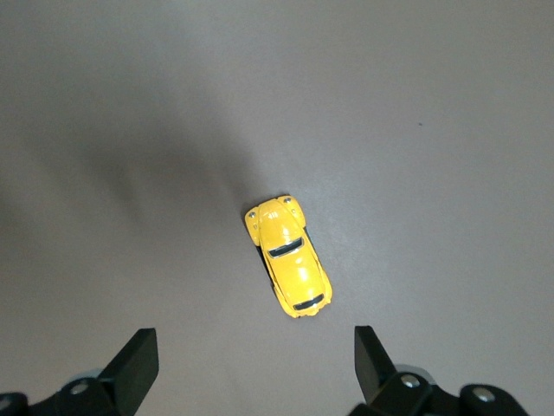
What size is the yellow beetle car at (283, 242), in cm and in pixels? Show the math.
Real span ≈ 10.3 cm
Opposite edges: (267, 201), (312, 315)
Span in the image = sqrt((312 - 267)^2 + (315 - 201)^2) = 123 px
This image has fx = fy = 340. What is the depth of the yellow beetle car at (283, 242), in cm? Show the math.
Distance = focal length * real span / span in the image = 340 * 10.3 / 123 = 28.5 cm
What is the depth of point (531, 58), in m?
0.298
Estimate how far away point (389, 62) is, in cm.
28.8
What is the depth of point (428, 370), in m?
0.319
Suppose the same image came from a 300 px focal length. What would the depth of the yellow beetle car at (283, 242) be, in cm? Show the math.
Distance = focal length * real span / span in the image = 300 * 10.3 / 123 = 25.1 cm
